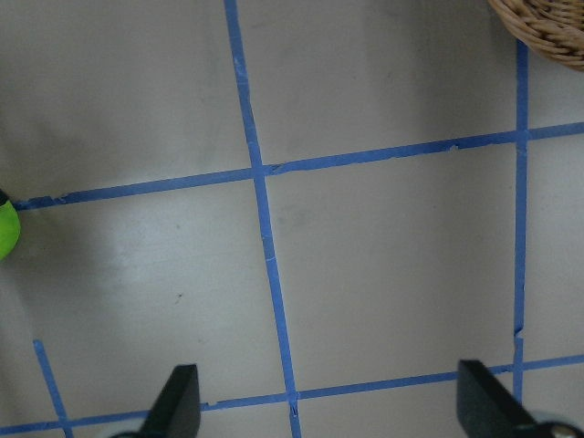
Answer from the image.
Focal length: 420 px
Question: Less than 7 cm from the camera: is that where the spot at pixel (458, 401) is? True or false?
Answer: False

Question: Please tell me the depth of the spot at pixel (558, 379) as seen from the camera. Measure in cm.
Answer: Approximately 44.3 cm

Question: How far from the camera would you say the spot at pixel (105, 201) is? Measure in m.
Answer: Approximately 0.384 m

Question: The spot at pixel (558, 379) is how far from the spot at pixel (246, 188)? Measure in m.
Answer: Approximately 0.383 m

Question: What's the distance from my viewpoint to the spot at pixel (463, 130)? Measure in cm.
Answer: Approximately 37.2 cm

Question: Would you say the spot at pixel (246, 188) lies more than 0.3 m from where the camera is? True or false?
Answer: True

